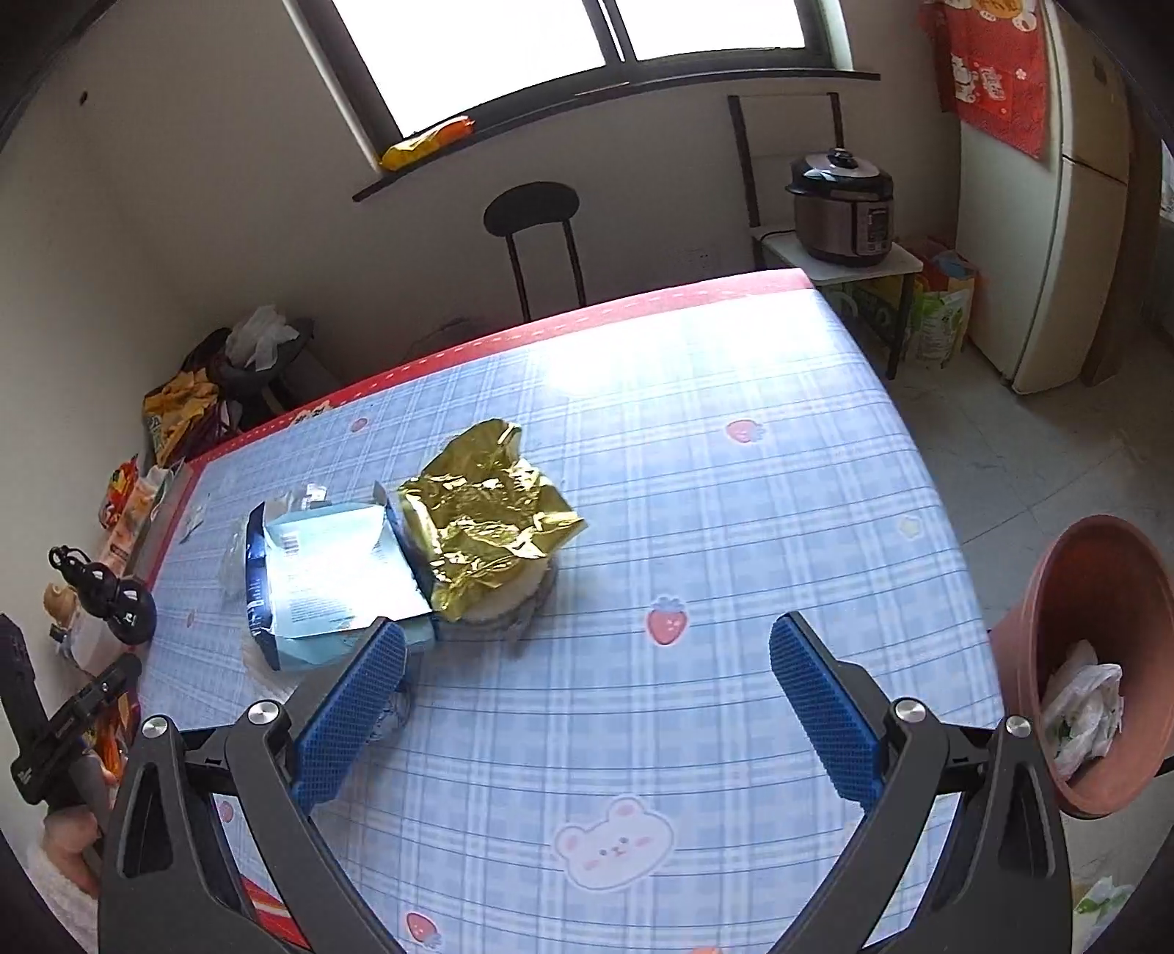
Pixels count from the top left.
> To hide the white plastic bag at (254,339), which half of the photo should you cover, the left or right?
Left
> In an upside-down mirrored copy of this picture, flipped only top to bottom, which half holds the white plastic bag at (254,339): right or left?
Left
